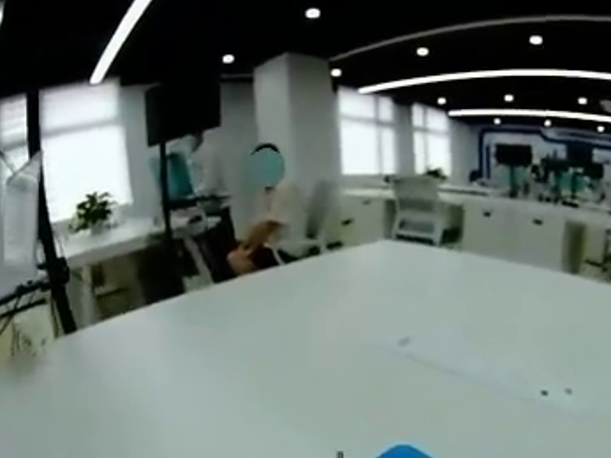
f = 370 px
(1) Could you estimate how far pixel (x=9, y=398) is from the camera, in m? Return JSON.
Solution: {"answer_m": 0.369}
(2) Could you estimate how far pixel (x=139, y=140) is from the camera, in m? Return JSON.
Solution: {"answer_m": 4.075}
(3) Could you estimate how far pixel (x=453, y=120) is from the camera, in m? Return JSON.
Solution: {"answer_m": 6.068}
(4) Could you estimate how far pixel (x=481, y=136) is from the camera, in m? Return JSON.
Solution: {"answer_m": 5.840}
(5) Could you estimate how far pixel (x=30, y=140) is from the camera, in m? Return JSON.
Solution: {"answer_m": 0.680}
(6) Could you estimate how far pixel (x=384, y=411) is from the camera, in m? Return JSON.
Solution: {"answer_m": 0.328}
